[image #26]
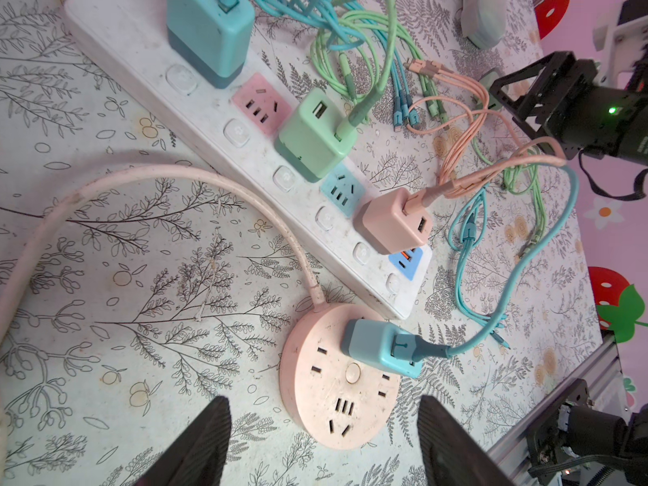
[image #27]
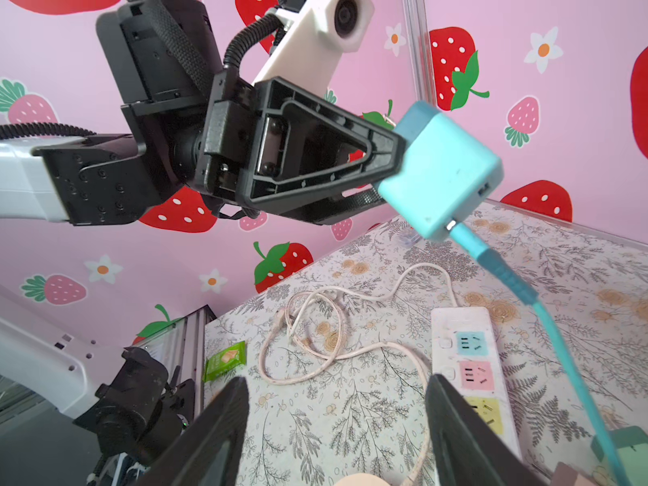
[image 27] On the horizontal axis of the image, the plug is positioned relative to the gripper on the right.
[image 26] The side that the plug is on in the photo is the left.
